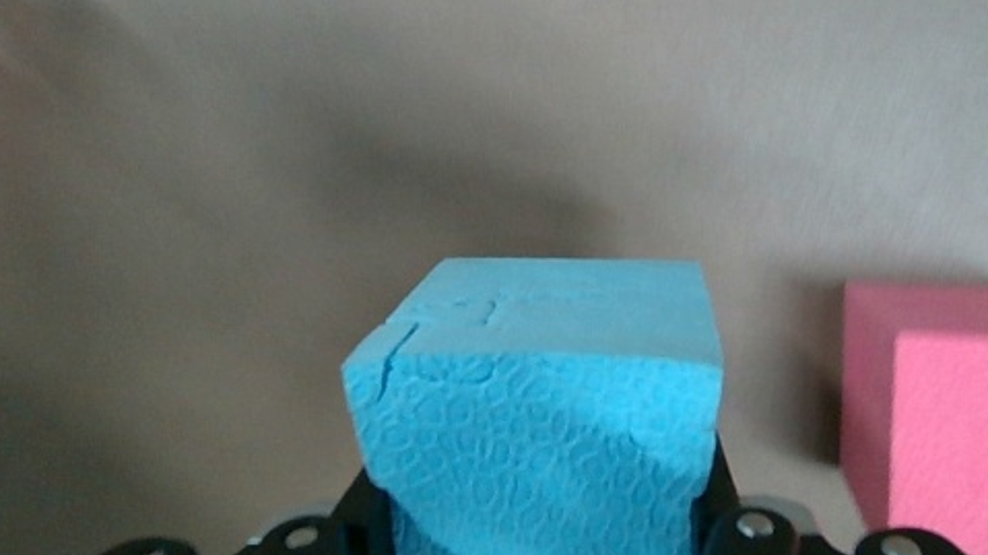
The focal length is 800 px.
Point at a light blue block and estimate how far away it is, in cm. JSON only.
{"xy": [533, 399], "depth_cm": 12.6}
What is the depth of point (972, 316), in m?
0.21
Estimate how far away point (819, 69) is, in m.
0.24
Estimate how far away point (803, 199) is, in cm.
24.0
